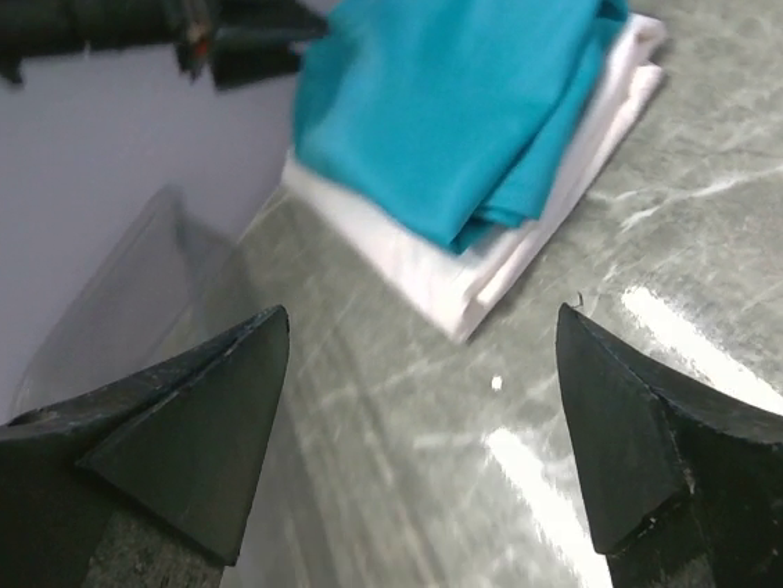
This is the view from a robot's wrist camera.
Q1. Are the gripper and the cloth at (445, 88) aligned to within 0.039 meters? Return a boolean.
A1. False

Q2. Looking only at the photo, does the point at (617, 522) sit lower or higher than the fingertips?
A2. Lower

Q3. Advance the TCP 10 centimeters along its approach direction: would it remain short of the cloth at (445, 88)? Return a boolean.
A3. True

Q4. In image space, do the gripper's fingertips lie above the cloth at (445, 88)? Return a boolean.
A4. False

